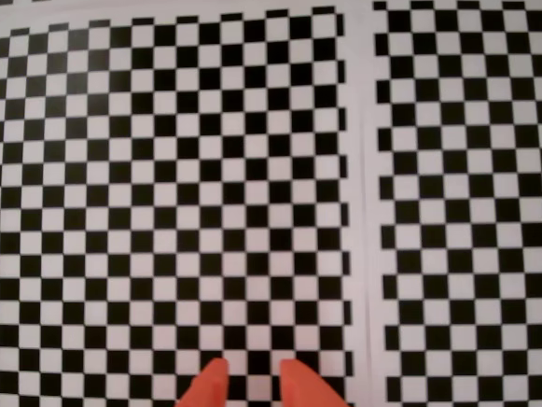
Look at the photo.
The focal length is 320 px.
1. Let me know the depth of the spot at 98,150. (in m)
about 0.093 m
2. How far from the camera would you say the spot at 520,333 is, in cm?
about 8.5 cm
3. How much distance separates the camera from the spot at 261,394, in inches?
about 3.4 in
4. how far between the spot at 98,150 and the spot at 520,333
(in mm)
about 126 mm
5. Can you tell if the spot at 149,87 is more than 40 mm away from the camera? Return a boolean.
true
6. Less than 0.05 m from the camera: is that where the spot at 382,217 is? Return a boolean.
false
